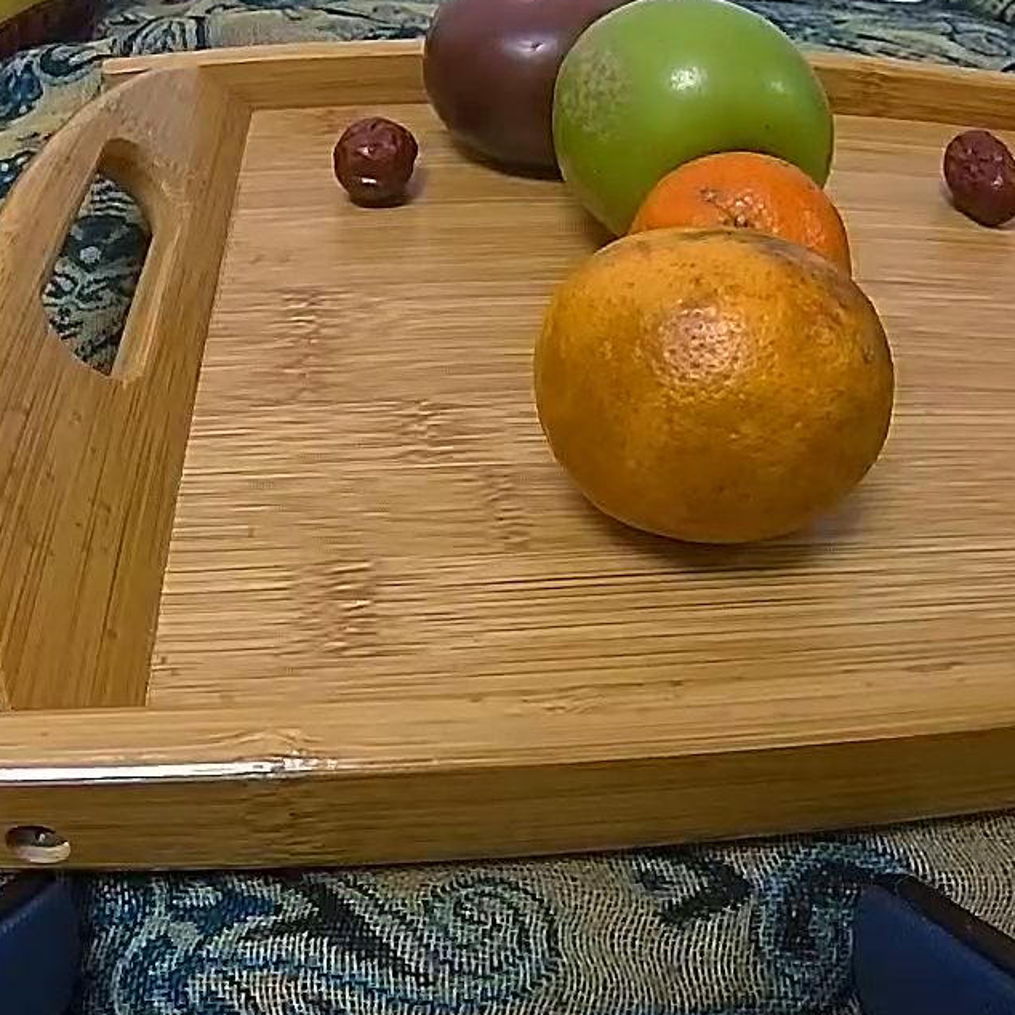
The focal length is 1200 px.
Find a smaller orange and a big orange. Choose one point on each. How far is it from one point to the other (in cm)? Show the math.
Smaller orange: at (740, 188), depth ≈ 19.9 cm
Big orange: at (714, 383), depth ≈ 15.1 cm
Gap across the image ≈ 4.7 cm
Depth gap = 19.9 - 15.1 = 4.8 cm
Straight-line distance = sqrt(gap across the image^2 + depth gap^2) = sqrt(4.7^2 + 4.8^2) = 6.7 cm
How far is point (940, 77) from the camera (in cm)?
32.2
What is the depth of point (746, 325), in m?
0.151
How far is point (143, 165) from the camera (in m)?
0.251
